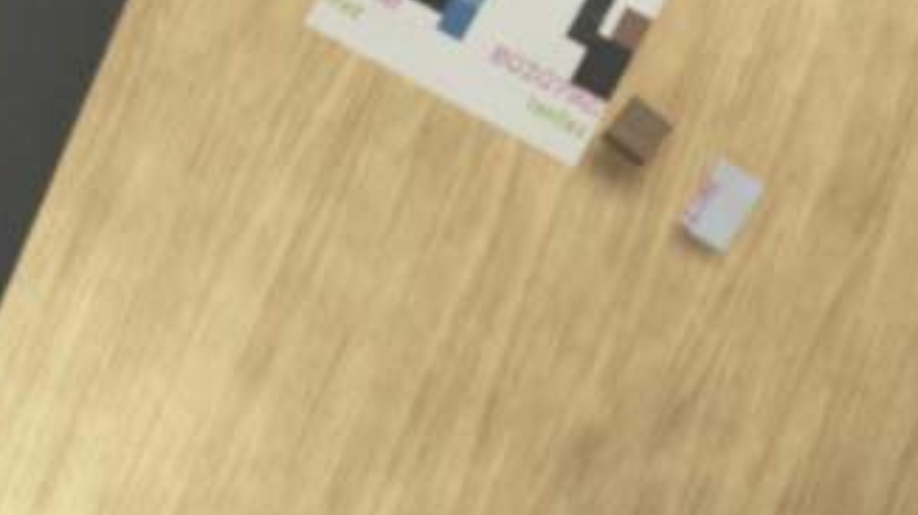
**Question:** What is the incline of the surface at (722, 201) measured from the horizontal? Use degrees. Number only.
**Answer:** 0

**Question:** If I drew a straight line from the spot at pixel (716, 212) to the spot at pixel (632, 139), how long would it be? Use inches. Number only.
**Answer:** 3.1

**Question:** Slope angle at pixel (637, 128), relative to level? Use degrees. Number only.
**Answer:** 1

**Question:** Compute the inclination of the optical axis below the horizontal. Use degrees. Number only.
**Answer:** 86

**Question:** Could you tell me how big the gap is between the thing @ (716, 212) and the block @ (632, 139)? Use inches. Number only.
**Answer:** 1.5

